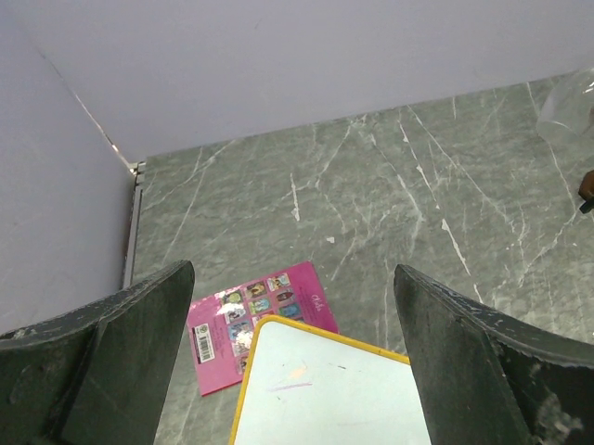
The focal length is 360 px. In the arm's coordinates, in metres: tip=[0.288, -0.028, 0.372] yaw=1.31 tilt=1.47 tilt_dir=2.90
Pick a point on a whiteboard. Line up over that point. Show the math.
Whiteboard: at (314, 388)
Going straight down, the gripper lands at: (327, 386)
Gap right in the picture ≈ -0.012 m
Gap up in the picture ≈ 0.000 m
Picture right, in the arm's axes = (cos(yaw), sin(yaw)) = (cos(1.31), sin(1.31)) = (0.258, 0.966)
Picture up, in the arm's axes = (-sin(yaw), cos(yaw)) = (-0.966, 0.258)
Move = gap right · picture right + gap up · picture up = -0.012 · (0.258, 0.966) + 0.000 · (-0.966, 0.258) = (-0.003, -0.012) m
Goal = tip + move = (0.288, -0.028) + (-0.003, -0.012) = (0.285, -0.040) m
Distance to move = √((-0.003)² + (-0.012)²) = 0.012 m
Lined up before moving (within 0.02 m)? 0.012 < 0.02, so yes
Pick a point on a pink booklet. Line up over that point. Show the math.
Pink booklet: at (224, 319)
Going straight down, the gripper lands at: (327, 386)
Gap right in the picture ≈ -0.147 m
Gap up in the picture ≈ 0.110 m
Picture right, in the arm's axes = (cos(yaw), sin(yaw)) = (cos(1.31), sin(1.31)) = (0.258, 0.966)
Picture up, in the arm's axes = (-sin(yaw), cos(yaw)) = (-0.966, 0.258)
Move = gap right · picture right + gap up · picture up = -0.147 · (0.258, 0.966) + 0.110 · (-0.966, 0.258) = (-0.144, -0.114) m
Goal = tip + move = (0.288, -0.028) + (-0.144, -0.114) = (0.144, -0.142) m
Distance to move = √((-0.144)² + (-0.114)²) = 0.184 m
Lined up before moving (within 0.02 m)? 0.184 ≥ 0.02, so no
